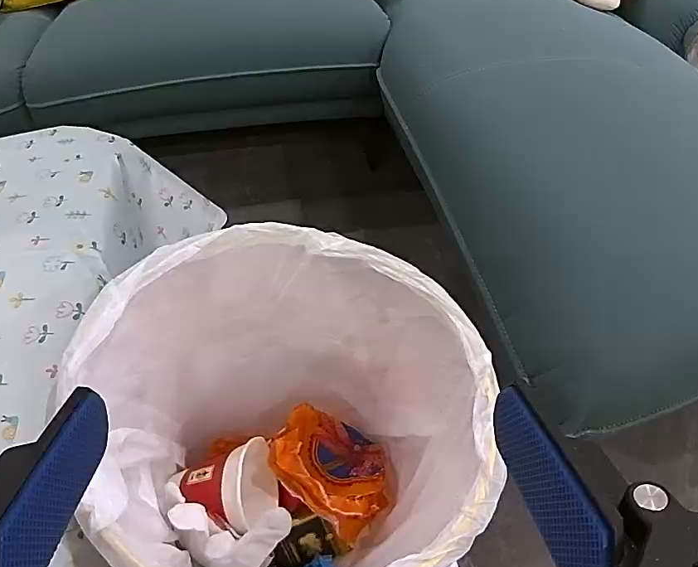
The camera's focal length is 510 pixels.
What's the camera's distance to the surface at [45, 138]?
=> Somewhere near 46.1 cm.
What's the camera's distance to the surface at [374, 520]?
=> Somewhere near 37.8 cm.
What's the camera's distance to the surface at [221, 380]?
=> Somewhere near 41.9 cm.
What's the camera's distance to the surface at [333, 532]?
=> Somewhere near 37.7 cm.
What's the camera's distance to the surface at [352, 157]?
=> Somewhere near 119.7 cm.
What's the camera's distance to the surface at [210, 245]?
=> Somewhere near 33.0 cm.
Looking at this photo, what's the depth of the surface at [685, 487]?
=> Looks like 70.2 cm.
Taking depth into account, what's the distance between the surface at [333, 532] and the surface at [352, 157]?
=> Looks like 95.8 cm.
